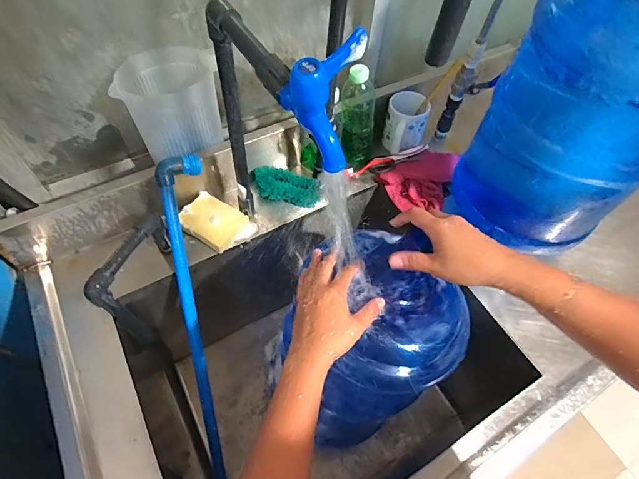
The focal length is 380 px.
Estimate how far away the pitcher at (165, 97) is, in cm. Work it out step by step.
Edges: (151, 49), (180, 156)
Physical span ≈ 18.2 cm
Span in pixels = √((180 − 151)² + (156 − 49)²) = 111 px
Depth = focal length × physical span / span in pixels = 380 × 18.2 / 111 = 62.3 cm
